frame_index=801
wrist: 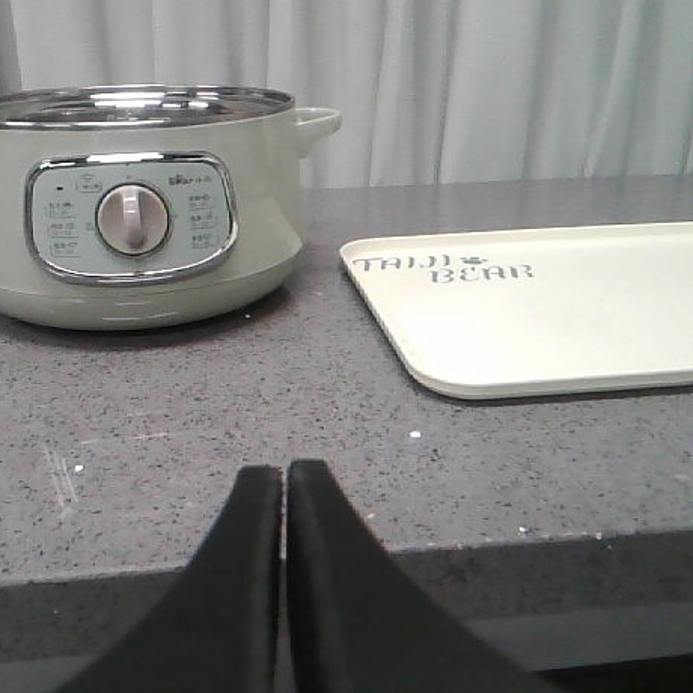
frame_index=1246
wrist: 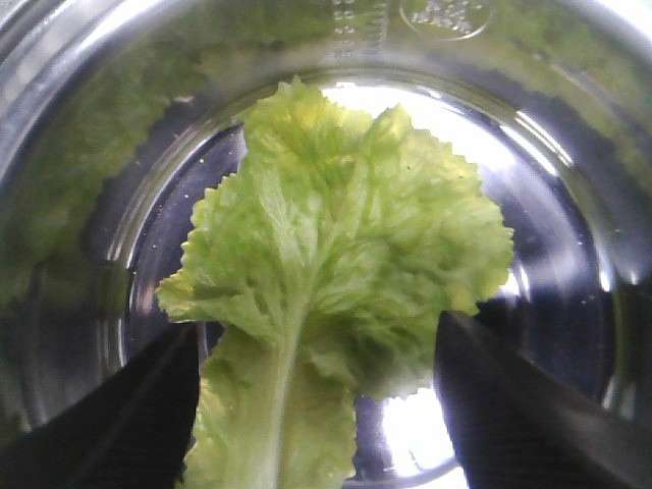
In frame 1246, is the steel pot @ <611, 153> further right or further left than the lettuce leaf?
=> right
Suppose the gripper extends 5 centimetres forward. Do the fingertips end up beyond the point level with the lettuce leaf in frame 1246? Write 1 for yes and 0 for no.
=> 1
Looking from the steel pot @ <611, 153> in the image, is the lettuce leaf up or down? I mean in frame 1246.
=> down
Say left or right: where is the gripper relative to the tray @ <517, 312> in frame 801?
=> left
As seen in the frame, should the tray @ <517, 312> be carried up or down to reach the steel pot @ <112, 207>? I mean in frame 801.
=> up
